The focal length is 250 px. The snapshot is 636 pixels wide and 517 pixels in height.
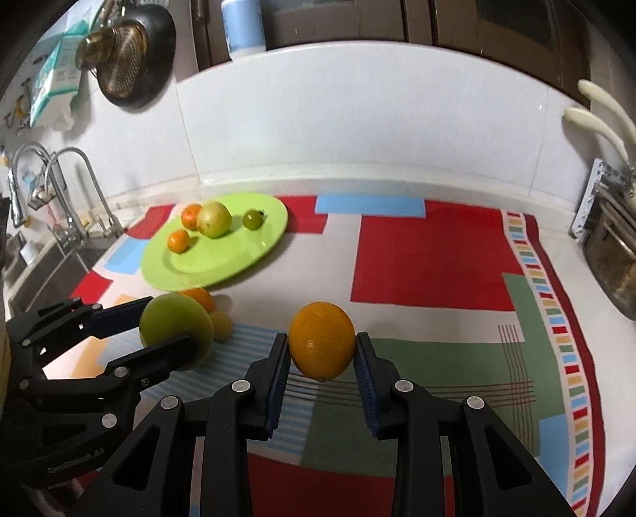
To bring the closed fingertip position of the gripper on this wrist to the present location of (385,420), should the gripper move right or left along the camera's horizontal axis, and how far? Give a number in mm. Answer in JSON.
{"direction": "right", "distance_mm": 19}

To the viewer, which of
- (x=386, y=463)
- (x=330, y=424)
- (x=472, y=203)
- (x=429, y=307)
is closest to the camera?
(x=386, y=463)

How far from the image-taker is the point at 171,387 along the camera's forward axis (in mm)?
166

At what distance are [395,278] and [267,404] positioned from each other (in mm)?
197

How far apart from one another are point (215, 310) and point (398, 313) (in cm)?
17.1

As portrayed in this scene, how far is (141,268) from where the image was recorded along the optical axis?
26.2 cm

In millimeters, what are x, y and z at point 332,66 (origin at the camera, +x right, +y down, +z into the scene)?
(13, -271, 236)

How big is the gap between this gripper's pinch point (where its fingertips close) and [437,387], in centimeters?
10.2

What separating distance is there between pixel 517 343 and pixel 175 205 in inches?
22.52

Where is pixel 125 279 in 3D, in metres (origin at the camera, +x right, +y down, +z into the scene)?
(-0.294, 0.009, 0.281)

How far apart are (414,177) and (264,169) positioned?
0.233 metres

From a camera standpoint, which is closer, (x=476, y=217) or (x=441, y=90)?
(x=441, y=90)

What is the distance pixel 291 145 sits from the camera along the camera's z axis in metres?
0.330

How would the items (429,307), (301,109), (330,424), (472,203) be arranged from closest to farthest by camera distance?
(330,424) → (429,307) → (301,109) → (472,203)

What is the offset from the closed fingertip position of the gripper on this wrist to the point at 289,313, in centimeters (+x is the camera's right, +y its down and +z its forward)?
(-3.0, 0.1, 9.1)

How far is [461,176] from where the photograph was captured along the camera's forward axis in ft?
0.998

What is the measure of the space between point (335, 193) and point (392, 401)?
325mm

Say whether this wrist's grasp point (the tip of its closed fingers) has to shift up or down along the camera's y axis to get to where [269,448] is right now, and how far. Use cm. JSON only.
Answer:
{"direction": "down", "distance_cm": 8.4}

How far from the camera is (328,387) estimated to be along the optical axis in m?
0.167

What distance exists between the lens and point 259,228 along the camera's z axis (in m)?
0.314

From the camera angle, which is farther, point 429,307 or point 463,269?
point 463,269

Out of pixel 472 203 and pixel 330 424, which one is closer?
pixel 330 424

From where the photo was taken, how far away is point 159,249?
298 millimetres

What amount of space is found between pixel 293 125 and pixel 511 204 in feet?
1.175

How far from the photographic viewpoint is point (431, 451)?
0.148 feet

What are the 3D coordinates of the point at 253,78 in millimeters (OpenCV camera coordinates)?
(-98, -280, 258)

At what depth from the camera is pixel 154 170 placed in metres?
0.390
